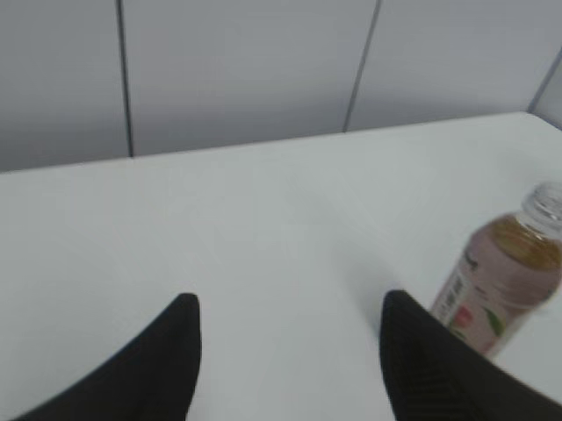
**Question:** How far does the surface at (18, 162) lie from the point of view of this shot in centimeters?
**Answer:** Close to 61.8 cm.

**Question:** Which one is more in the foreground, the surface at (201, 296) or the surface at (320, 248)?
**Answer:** The nearer one is the surface at (201, 296).

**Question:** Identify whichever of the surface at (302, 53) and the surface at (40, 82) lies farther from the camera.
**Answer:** The surface at (302, 53) is the farther one.

